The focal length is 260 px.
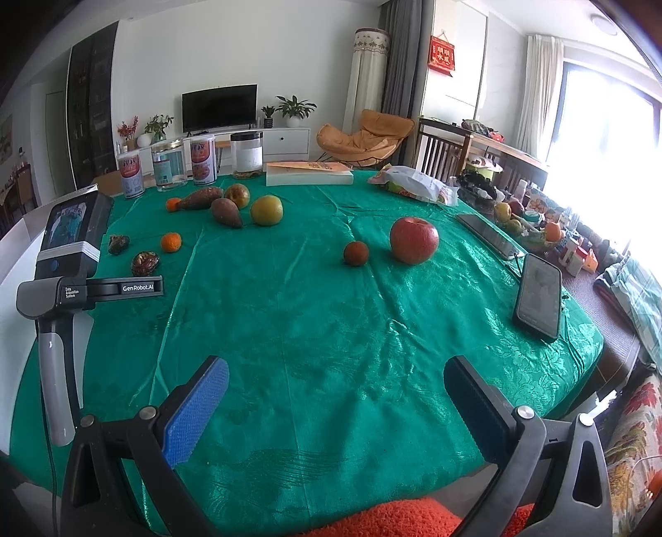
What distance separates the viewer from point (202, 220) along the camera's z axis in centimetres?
39.8

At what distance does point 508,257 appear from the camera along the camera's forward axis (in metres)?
0.392

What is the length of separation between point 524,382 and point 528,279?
176 millimetres

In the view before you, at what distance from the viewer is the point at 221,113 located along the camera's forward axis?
216.1cm

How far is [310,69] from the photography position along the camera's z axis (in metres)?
2.108

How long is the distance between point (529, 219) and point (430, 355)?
732 millimetres

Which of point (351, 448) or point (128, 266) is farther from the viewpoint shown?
point (128, 266)

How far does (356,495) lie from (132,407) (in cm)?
19.2

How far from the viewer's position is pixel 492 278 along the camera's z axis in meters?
0.341

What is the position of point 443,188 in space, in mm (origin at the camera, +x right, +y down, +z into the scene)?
(269, -240, 560)

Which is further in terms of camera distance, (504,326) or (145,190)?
(145,190)

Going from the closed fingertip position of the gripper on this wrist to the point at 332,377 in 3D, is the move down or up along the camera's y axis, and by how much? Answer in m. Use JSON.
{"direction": "down", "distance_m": 0.041}

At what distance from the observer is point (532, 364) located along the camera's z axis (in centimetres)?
22.0

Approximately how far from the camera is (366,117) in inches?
84.75

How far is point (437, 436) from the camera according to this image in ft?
0.543

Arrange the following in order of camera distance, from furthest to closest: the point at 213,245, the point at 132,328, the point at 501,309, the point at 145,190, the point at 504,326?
the point at 145,190
the point at 213,245
the point at 501,309
the point at 504,326
the point at 132,328

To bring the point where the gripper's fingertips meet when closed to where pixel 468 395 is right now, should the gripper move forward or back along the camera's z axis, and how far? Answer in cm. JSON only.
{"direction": "back", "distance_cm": 4.7}

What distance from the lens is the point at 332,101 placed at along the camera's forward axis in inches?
95.30

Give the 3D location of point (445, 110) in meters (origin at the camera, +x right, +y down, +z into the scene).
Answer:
(1.158, -1.831, 2.025)

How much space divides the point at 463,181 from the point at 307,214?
0.696 meters

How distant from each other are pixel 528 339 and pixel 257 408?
0.315 meters

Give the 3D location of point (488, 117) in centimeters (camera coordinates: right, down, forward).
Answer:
(180.7, -198.1, 212.7)

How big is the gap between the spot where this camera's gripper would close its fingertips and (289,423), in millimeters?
86

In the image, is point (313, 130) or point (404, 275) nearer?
point (404, 275)

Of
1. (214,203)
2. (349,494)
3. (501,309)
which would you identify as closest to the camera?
(349,494)

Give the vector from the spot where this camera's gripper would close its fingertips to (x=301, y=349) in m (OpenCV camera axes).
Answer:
(-0.031, 0.022, 0.095)

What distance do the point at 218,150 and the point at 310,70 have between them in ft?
4.553
